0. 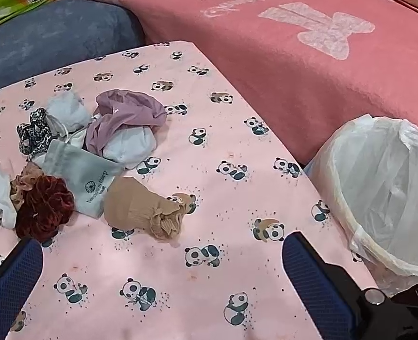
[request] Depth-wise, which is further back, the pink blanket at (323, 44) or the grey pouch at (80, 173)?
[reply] The pink blanket.
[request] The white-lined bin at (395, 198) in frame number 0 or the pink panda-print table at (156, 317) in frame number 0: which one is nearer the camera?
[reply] The pink panda-print table.
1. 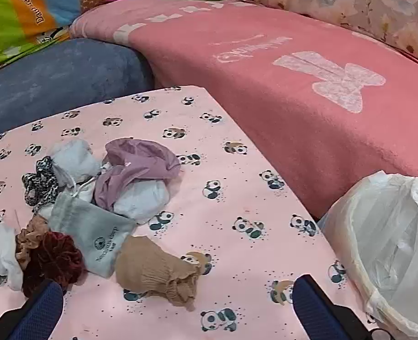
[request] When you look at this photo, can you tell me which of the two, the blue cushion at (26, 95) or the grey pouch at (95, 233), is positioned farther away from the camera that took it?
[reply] The blue cushion.
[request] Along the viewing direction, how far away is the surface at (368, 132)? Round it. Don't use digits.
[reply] Sixteen inches.
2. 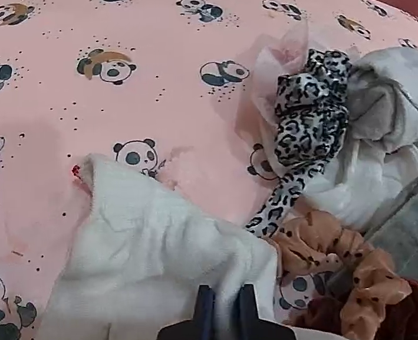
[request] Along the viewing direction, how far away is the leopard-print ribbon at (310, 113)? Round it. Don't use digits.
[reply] Six inches.
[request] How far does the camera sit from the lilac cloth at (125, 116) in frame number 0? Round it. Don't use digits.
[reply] Twelve inches.
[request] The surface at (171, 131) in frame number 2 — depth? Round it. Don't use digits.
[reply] Seven inches.
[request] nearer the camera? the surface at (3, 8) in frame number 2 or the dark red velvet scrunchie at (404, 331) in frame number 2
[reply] The dark red velvet scrunchie at (404, 331) in frame number 2.
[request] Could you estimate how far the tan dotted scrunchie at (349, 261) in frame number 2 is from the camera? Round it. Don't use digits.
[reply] Five inches.
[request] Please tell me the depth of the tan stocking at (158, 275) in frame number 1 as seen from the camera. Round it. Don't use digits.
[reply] Ten inches.
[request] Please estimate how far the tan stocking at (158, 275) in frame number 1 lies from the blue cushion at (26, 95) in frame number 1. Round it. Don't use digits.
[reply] Twenty-four inches.
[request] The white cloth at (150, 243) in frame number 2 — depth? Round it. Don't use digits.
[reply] Five inches.
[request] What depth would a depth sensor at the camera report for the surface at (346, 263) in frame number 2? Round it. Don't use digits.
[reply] Five inches.
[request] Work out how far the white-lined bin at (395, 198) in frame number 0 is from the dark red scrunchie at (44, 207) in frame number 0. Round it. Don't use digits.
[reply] Twenty-one inches.
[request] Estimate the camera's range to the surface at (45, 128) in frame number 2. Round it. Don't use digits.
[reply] Seven inches.
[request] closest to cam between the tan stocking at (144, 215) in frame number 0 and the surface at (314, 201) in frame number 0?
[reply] The tan stocking at (144, 215) in frame number 0.
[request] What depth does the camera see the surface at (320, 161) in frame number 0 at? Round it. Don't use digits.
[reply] Fourteen inches.
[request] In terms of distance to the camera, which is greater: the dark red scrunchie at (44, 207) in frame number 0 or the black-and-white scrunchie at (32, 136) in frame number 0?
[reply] The black-and-white scrunchie.
